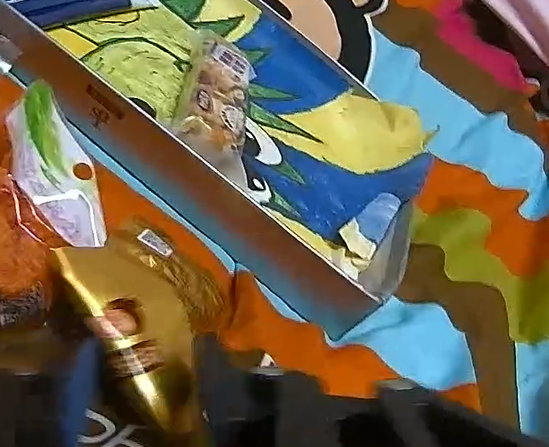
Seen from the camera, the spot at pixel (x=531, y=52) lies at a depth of 63.7 centimeters.
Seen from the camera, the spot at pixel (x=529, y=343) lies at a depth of 37.9 centimeters.
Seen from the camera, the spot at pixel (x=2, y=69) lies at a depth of 24.2 centimeters.
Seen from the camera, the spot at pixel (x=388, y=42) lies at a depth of 53.7 centimeters.
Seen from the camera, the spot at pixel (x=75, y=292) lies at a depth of 14.0 centimeters.
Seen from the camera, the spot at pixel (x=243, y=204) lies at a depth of 26.7 centimeters.
